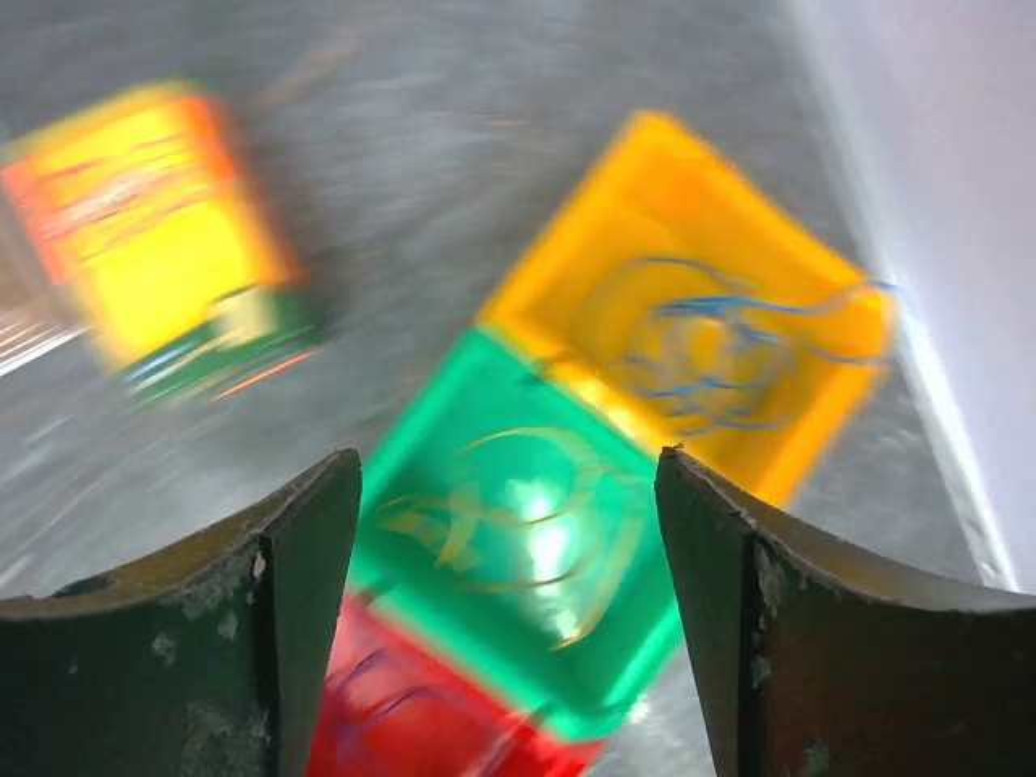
Edge to edge, how wide is the yellow bin (centimeters)? Roughly is fine. Return JSON.

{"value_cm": 12}

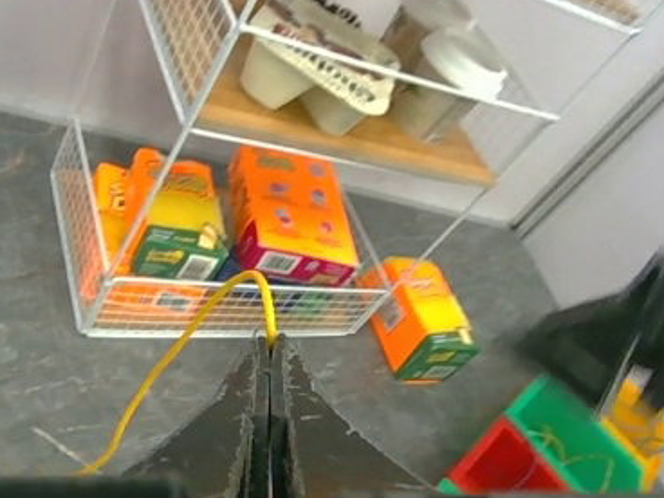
Edge to edge, how wide is the orange box @ (419, 325) (centimeters)? Roughly is fine. Return JSON.

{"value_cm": 9}

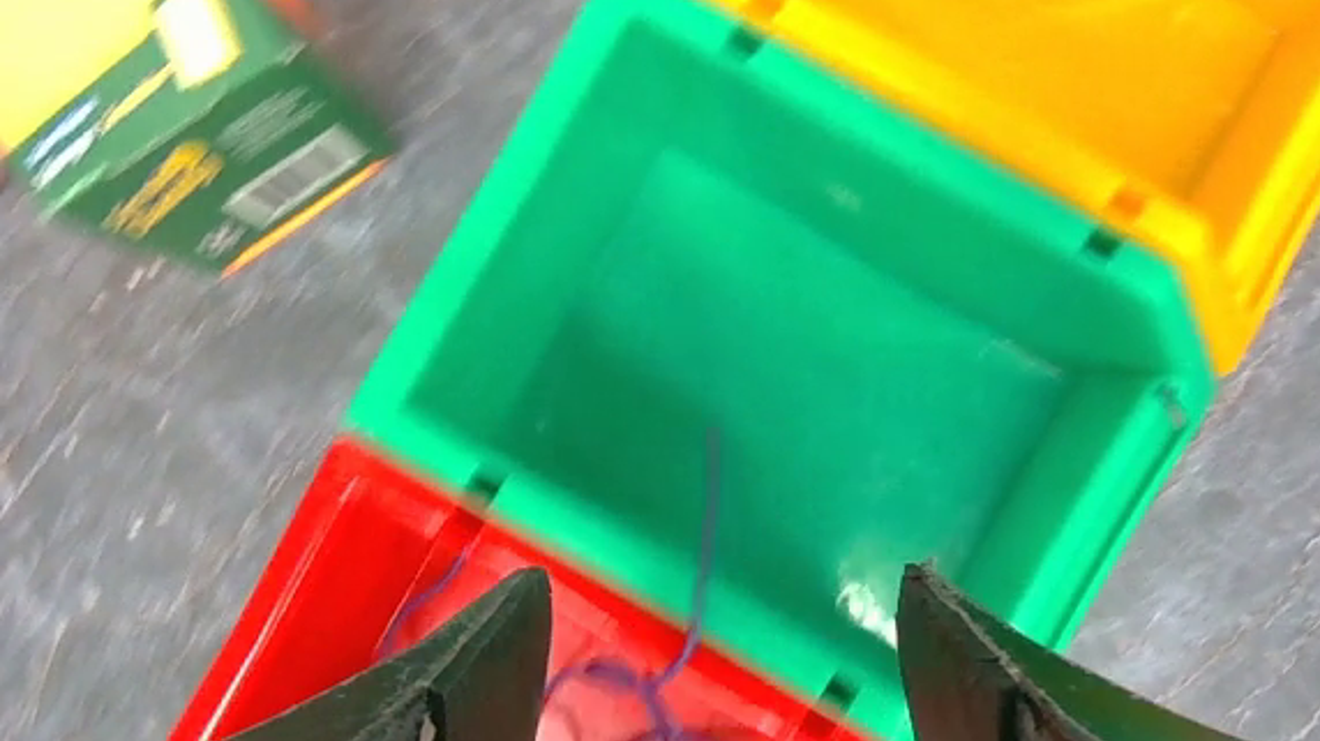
Edge to edge, how wide is the green plastic bin @ (940, 372) (centimeters)? Roughly is fine. Return JSON.

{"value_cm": 12}

